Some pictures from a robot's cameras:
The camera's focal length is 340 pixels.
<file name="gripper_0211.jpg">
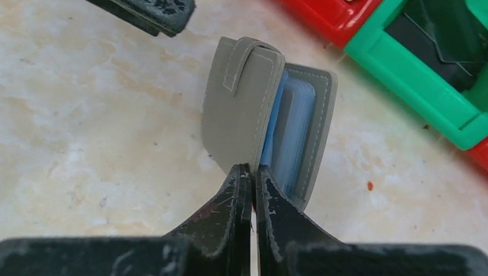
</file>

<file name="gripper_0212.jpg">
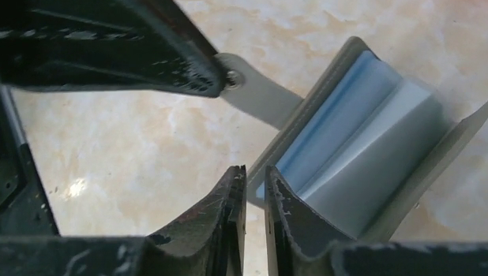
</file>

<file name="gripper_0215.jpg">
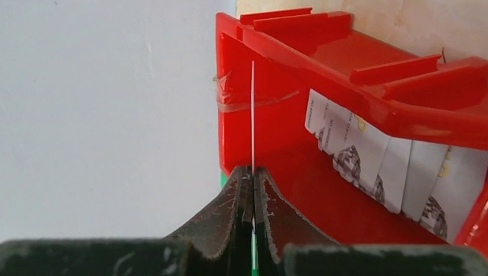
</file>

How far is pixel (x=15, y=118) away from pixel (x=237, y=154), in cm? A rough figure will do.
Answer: 23cm.
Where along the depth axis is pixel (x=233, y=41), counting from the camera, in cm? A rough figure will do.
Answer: 21cm.
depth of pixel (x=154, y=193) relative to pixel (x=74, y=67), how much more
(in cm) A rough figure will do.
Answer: 14cm.
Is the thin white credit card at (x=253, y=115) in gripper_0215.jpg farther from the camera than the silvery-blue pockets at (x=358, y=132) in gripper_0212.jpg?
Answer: Yes.
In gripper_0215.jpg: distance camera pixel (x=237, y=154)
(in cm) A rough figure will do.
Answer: 26cm.
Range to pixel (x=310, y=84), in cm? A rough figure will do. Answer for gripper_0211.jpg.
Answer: 14cm.
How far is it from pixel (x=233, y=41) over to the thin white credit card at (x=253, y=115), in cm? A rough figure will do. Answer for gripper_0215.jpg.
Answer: 6cm.
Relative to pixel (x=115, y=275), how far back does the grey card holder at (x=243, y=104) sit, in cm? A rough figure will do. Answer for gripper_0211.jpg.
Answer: 12cm.
